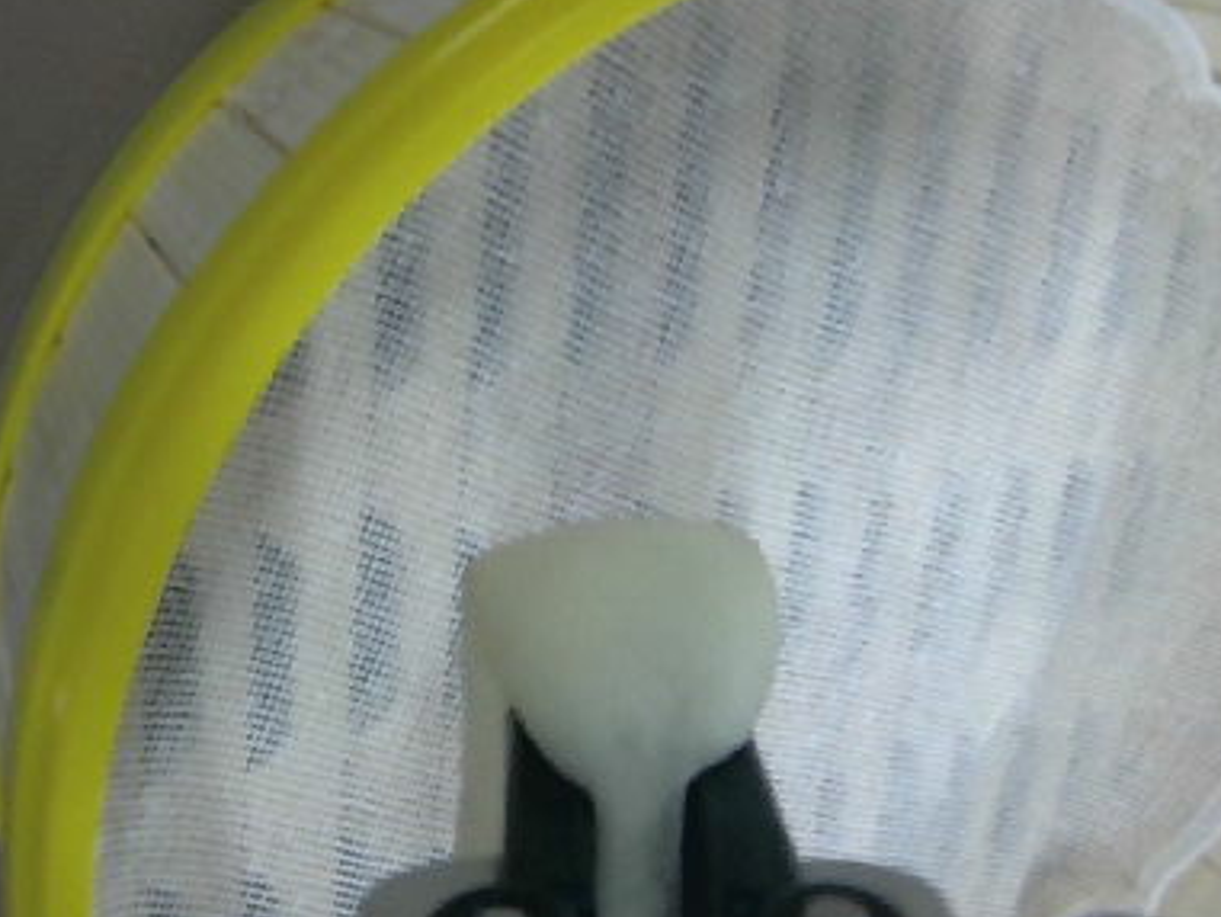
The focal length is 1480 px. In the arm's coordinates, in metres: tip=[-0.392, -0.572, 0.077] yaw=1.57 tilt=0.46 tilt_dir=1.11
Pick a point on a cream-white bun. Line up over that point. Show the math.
Cream-white bun: pixel (623, 655)
Spot straight below the gripper: (442, 572)
Offset right in the image ≈ -0.008 m (as if seen from straight overhead; perspective puts the point's pixel right of the landing spot)
Offset up in the image ≈ 0.027 m (as if seen from straight overhead; perspective puts the point's pixel below the landing spot)
Image right, in the arm's axes = (cos(yaw), sin(yaw)) = (cos(1.57), sin(1.57)) = (0.001, 1.000)
Image up, in the arm's axes = (-sin(yaw), cos(yaw)) = (-1.000, 0.001)
Move = offset right · image right + offset up · image up = -0.008 · (0.001, 1.000) + 0.027 · (-1.000, 0.001) = (-0.027, -0.008) m
Target = tip + move = (-0.392, -0.572) + (-0.027, -0.008) = (-0.419, -0.580) m
Distance to move = √((-0.027)² + (-0.008)²) = 0.028 m
Lined up before moving (within 0.02 m)? 0.028 ≥ 0.02, so no
